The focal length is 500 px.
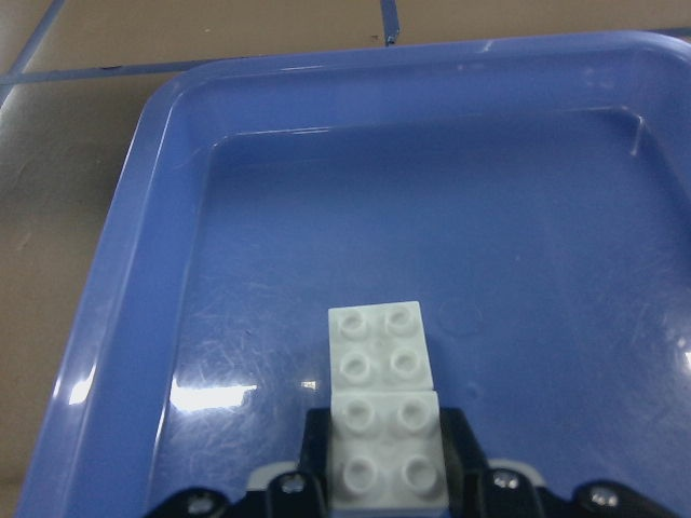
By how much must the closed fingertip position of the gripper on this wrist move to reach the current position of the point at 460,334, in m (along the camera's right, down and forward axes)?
(0.031, -0.029, 0.028)

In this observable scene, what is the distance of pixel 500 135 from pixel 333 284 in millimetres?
118

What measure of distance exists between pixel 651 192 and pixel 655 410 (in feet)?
0.337

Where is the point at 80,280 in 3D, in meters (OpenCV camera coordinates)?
(-0.117, 0.009, 0.219)

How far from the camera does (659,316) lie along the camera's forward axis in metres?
0.187

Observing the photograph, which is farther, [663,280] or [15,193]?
[15,193]

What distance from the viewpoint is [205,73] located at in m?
0.245

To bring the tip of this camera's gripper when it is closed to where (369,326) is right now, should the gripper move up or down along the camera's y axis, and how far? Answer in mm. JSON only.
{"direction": "up", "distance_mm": 35}

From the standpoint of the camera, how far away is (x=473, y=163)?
0.240 m

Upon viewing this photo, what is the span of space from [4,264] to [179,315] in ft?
0.310

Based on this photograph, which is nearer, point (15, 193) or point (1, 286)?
point (1, 286)

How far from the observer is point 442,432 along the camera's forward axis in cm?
14.4

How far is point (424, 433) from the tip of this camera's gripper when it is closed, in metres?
0.023

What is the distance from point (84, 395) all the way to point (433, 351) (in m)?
0.116

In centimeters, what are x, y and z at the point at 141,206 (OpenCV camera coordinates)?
(-7.9, -2.0, 19.4)

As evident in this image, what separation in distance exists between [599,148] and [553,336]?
108 millimetres

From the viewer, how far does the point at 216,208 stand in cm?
23.5

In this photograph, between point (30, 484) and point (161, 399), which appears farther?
point (161, 399)

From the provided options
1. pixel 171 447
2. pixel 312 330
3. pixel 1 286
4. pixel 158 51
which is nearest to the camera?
pixel 171 447

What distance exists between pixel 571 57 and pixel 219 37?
0.705ft

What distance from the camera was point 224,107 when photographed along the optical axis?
0.822 ft

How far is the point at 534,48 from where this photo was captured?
239mm

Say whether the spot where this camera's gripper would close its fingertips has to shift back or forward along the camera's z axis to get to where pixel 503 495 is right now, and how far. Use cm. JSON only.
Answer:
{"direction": "back", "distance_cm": 5.3}

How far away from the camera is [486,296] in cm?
19.7

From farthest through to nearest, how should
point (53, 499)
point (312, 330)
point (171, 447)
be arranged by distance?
point (312, 330), point (171, 447), point (53, 499)

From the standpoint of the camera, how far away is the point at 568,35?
24.3 cm

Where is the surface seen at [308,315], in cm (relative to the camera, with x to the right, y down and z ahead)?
(-1.6, 2.2, 19.8)
